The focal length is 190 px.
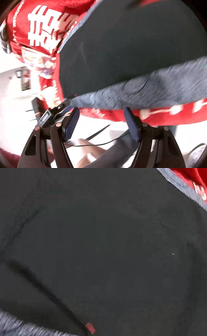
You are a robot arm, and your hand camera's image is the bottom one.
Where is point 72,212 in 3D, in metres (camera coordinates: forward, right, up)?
(0.158, -0.025, 0.035)

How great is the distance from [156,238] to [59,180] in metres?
0.113

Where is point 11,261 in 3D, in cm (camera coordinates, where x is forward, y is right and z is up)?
(11.8, -6.2, -0.4)

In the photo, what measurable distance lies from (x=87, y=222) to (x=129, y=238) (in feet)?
0.141

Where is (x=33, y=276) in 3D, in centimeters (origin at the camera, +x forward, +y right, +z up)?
(12.2, -4.8, -1.6)

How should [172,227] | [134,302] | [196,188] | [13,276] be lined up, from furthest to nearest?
[196,188] → [172,227] → [134,302] → [13,276]

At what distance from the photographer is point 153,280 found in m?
0.178

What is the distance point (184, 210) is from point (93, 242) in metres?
0.174

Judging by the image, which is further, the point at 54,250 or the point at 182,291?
the point at 182,291

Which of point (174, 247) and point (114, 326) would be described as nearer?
point (114, 326)

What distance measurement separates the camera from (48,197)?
0.152 m

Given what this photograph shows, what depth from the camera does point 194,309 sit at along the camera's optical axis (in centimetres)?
20.0

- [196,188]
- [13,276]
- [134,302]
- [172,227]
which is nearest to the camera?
[13,276]

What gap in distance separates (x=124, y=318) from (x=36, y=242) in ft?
0.302

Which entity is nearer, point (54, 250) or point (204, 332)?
point (54, 250)

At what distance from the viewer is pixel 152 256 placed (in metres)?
0.188

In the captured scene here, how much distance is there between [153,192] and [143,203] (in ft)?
0.111

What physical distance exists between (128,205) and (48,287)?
0.401 feet

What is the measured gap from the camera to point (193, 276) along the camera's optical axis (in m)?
0.216

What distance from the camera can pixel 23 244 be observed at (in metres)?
0.128

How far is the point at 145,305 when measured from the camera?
164 millimetres

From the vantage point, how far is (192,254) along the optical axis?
0.751 feet

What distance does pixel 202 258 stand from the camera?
238 millimetres
